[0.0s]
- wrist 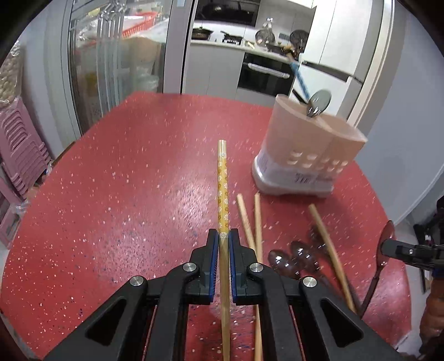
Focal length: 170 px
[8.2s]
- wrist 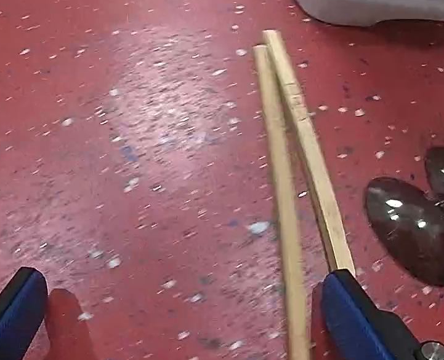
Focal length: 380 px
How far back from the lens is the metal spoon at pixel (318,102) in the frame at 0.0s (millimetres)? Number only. 201
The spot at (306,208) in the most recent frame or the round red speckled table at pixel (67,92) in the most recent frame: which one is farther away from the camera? round red speckled table at pixel (67,92) in the most recent frame
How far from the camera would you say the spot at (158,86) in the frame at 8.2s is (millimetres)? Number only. 163
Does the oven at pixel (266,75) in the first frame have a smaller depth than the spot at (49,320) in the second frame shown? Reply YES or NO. NO.
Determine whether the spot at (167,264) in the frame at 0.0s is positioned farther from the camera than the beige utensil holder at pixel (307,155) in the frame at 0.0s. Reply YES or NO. NO.
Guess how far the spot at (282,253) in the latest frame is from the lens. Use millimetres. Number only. 130
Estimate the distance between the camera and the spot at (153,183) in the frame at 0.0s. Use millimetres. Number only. 240
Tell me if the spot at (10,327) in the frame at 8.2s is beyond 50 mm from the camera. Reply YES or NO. YES.
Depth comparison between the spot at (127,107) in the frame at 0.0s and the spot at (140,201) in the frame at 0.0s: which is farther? spot at (127,107) in the frame at 0.0s
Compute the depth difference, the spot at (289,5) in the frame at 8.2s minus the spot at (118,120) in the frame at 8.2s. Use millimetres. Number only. 41
